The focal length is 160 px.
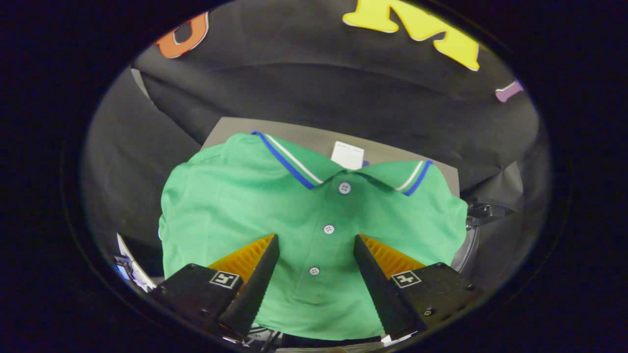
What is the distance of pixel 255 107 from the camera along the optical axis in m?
0.579

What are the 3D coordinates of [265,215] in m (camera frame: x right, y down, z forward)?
(-0.052, 0.042, 0.145)

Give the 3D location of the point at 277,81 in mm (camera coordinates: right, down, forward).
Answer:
(-144, -396, 445)

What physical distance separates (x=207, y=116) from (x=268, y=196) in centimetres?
83.8

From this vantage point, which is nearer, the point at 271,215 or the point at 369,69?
the point at 271,215

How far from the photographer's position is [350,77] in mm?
404

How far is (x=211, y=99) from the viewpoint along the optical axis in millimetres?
505

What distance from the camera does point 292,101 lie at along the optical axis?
1.776 ft

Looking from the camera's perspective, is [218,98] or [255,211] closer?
[255,211]

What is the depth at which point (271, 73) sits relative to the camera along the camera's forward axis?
15.89 inches

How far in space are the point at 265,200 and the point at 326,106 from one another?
53.6 centimetres

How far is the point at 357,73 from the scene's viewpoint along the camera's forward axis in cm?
38.3

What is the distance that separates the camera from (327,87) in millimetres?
464

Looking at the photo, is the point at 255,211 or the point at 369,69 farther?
the point at 369,69

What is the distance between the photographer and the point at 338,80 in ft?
1.402

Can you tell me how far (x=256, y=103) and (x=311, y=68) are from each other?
0.295 metres

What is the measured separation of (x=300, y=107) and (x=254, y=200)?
21.65 inches

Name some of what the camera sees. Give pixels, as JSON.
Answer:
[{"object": "green polo shirt", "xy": [236, 205]}, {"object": "grey board", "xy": [314, 138]}, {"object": "white neck label", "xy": [348, 155]}]
